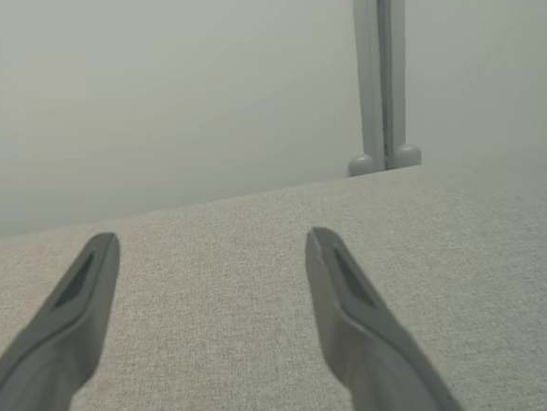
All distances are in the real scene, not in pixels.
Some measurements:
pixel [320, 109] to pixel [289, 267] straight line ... 0.394 m
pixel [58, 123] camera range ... 0.649 m
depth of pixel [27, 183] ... 0.698 m
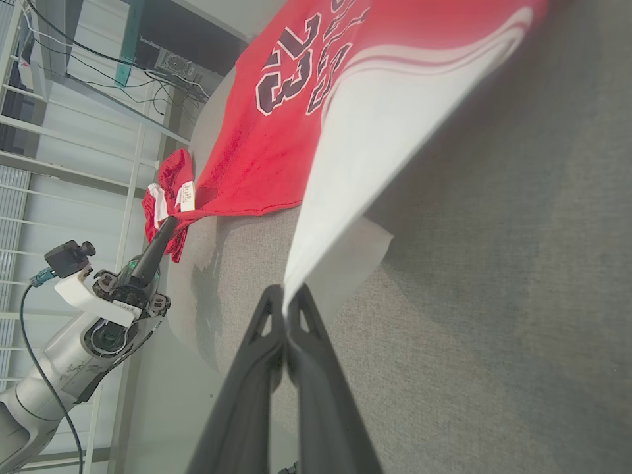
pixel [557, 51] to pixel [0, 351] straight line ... 2.134 m
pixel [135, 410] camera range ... 1.693 m
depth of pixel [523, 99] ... 0.154 m
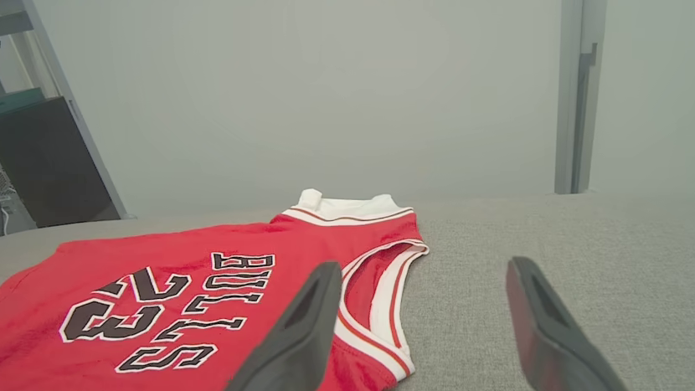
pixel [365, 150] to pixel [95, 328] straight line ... 0.519 m
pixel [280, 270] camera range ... 0.381 m
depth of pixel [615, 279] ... 0.291 m
